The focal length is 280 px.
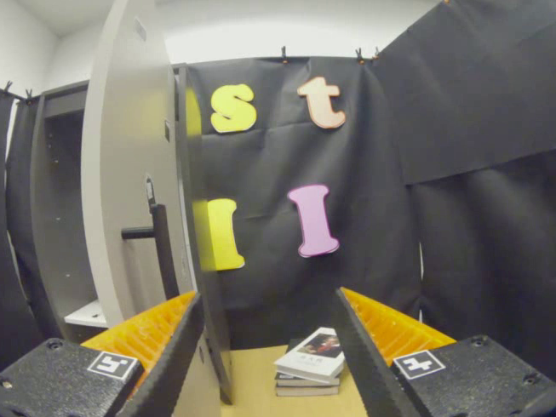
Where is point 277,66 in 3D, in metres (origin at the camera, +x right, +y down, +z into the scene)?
(0.003, -0.693, 1.028)

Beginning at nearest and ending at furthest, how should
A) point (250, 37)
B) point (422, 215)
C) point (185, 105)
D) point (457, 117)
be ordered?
point (185, 105), point (457, 117), point (422, 215), point (250, 37)

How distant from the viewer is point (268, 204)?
955 mm

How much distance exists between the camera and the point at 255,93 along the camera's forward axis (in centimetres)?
100.0

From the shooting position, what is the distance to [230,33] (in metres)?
1.149

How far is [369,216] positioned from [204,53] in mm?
1142

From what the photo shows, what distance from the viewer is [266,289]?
92.8cm

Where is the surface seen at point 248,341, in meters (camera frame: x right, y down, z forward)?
(-0.106, 0.579, 0.919)

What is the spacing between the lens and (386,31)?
1.189m

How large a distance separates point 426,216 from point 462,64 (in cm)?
62.7

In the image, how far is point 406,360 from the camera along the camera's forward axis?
0.073m

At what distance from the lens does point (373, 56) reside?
3.462ft

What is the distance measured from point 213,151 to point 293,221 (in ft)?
1.354

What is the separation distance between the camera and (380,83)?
1.006m

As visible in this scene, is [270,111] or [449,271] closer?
[449,271]

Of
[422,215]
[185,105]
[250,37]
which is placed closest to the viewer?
[185,105]

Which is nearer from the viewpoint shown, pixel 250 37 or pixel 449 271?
pixel 449 271

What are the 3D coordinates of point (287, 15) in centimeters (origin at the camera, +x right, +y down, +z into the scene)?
(7.0, -123.2, 117.2)

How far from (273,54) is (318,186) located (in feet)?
2.369

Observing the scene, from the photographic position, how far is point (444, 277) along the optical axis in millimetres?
822

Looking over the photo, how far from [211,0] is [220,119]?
3.723 ft

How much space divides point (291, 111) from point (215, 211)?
0.523m
